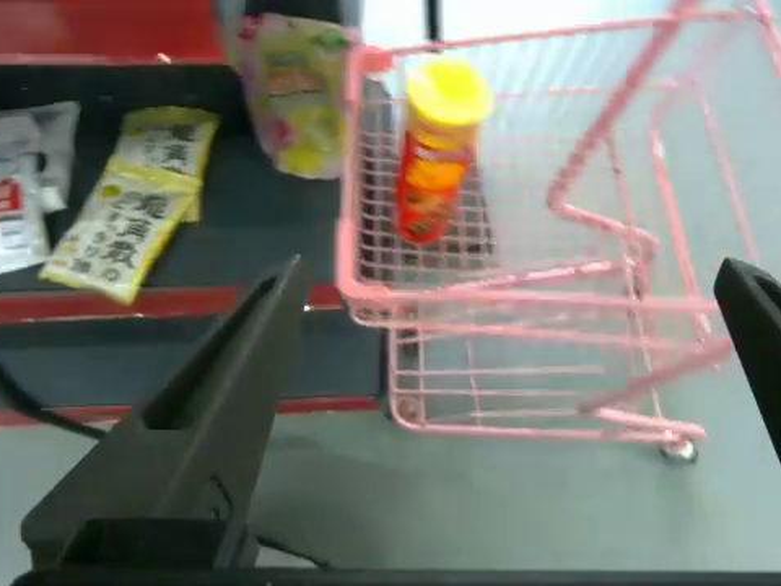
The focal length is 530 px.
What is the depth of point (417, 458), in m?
1.098
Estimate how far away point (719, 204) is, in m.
1.396
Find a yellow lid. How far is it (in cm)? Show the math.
Location: (446, 88)
Edges: (407, 91), (488, 91)
Size in pixels = 488 - 407 = 81 px
Real size ≈ 6.9 cm
Distance = focal length × real size / size in pixels = 530 × 6.9 / 81 = 45.1 cm
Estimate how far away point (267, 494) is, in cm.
105.9
